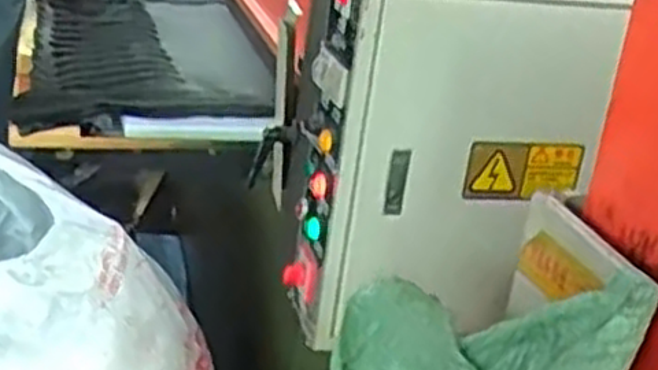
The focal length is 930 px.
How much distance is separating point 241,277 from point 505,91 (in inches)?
42.53

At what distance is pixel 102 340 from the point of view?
1262mm

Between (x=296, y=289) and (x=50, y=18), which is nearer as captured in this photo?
(x=296, y=289)

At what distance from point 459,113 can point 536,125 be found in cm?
9.9

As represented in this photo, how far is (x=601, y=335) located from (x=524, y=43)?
1.715 ft

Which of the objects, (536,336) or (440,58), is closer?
(536,336)

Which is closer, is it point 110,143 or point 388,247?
point 388,247

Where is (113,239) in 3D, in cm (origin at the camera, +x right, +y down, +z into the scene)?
(-32.5, 8.2, 139.5)

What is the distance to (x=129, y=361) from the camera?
1.28 metres

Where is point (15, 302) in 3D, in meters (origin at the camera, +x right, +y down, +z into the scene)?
(-0.414, 0.155, 1.222)

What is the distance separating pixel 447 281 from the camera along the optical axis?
1.21 metres

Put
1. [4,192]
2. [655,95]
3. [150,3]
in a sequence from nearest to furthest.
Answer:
[655,95]
[4,192]
[150,3]

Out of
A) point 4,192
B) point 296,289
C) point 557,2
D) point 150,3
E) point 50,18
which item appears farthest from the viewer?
point 150,3

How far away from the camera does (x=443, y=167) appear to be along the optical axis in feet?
3.80

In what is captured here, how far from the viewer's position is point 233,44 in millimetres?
2166

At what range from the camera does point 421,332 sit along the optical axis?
30.96 inches

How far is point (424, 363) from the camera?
76.5 centimetres

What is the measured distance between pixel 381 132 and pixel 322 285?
0.742ft

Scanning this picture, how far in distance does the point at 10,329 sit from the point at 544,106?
0.75 metres

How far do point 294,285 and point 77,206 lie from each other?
1.410 ft

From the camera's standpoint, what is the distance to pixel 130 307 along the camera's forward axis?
1.31 metres

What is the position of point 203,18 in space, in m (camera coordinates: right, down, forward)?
(-0.298, -0.396, 2.199)

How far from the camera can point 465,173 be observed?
1.17 m
